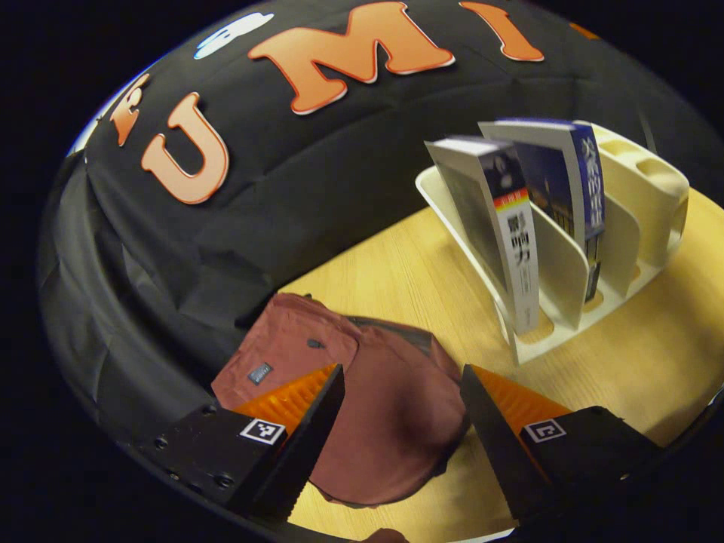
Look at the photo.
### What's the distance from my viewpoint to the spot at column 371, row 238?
608 mm

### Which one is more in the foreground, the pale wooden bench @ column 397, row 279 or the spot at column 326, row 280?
The pale wooden bench @ column 397, row 279

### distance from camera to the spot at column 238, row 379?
335 mm

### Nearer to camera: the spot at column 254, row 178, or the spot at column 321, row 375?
The spot at column 321, row 375

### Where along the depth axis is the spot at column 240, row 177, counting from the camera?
476 mm

